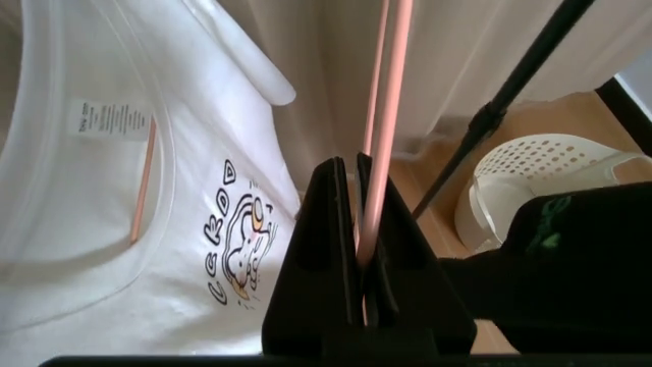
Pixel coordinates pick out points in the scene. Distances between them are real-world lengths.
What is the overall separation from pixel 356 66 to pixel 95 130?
0.545 meters

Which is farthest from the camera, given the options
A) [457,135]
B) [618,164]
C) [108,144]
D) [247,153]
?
[457,135]

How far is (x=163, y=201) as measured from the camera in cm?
27.0

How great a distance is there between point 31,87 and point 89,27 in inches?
2.20

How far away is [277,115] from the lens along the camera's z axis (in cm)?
64.0

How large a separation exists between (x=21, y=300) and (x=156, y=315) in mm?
103

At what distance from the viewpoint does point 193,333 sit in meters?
0.285

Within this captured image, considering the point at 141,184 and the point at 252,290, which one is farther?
the point at 252,290

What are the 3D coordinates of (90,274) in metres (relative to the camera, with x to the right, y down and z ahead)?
(-0.139, 0.055, 0.198)

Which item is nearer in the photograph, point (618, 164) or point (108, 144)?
point (108, 144)

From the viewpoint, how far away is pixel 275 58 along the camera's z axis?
0.517 metres

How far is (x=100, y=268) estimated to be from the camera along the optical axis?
0.205 metres

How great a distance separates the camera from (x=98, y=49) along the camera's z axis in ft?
0.683

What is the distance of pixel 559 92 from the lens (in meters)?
1.256

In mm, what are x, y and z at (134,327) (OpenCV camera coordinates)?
(-130, 100, 228)

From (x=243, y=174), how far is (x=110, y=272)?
24.9cm

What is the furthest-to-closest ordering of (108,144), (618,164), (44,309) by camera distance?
(618,164) → (108,144) → (44,309)

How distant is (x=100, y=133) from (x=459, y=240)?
3.753 ft

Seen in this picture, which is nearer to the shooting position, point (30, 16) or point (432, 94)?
point (30, 16)

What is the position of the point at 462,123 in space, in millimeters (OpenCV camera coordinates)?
(485, -207, 1161)

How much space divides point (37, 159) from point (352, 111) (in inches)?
28.46

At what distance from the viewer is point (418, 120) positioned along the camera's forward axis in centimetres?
102.3

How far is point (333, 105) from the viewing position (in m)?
0.822
